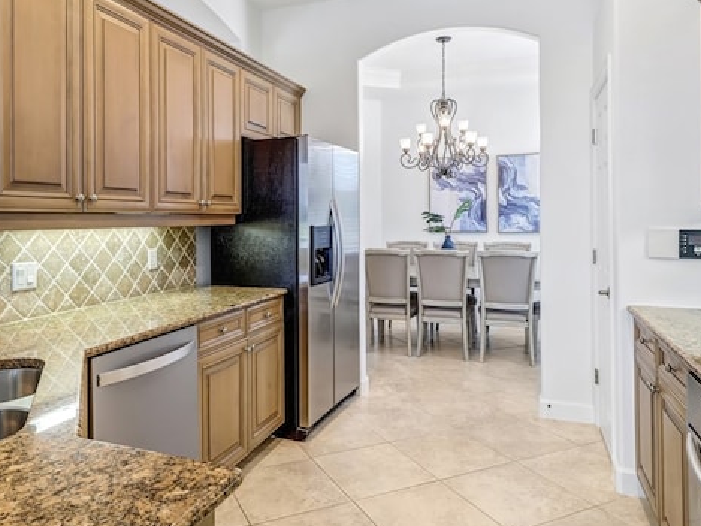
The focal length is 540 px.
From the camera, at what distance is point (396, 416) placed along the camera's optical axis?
360cm

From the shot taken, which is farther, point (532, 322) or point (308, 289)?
point (532, 322)

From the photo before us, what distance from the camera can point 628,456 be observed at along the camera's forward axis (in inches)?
104

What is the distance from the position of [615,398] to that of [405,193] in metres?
4.70

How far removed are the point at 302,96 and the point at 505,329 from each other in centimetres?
377

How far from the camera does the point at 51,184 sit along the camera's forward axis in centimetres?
192

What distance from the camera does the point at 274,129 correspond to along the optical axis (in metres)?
3.57

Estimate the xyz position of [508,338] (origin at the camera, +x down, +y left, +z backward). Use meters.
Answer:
(0.80, -1.68, -5.88)

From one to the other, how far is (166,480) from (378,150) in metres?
6.60

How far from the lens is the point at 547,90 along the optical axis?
137 inches

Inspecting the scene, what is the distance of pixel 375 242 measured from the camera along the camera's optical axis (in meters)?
7.24

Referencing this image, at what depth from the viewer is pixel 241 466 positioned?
283cm

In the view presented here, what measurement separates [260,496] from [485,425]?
158cm

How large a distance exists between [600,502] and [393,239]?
15.9 ft

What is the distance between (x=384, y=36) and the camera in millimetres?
3803

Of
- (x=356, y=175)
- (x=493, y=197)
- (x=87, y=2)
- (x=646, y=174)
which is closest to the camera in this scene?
(x=87, y=2)

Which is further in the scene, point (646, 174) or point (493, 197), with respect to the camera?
point (493, 197)

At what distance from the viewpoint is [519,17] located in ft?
11.6

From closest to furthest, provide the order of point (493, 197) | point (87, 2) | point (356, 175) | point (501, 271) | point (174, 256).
point (87, 2) < point (174, 256) < point (356, 175) < point (501, 271) < point (493, 197)

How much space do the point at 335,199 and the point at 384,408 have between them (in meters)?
1.47

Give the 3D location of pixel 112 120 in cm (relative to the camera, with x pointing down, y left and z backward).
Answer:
(-60, 100, -218)

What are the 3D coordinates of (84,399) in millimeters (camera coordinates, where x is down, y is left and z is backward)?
(447, 872, -1715)

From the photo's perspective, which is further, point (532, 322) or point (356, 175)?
point (532, 322)
